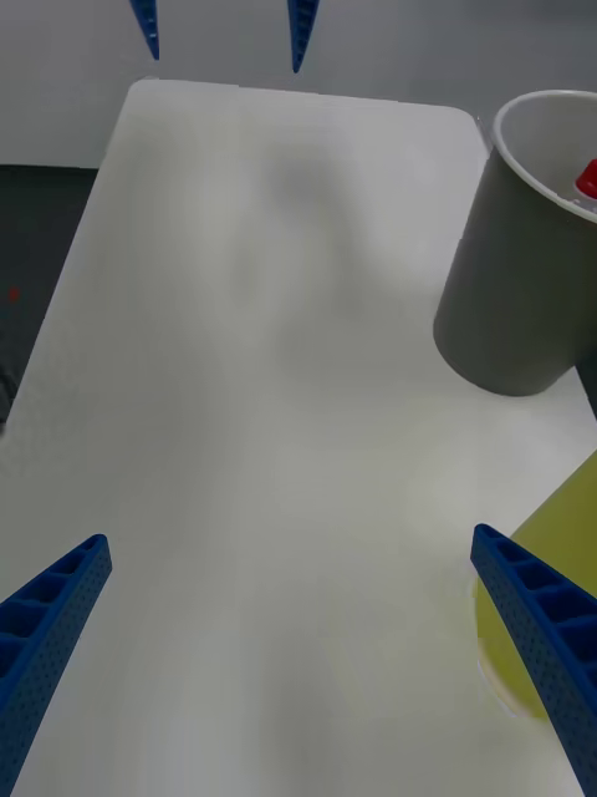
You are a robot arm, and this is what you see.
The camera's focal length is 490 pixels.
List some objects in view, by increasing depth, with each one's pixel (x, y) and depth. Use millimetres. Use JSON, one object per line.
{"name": "yellow cup", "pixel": [562, 532], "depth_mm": 276}
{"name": "gray cup", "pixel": [518, 309], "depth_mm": 434}

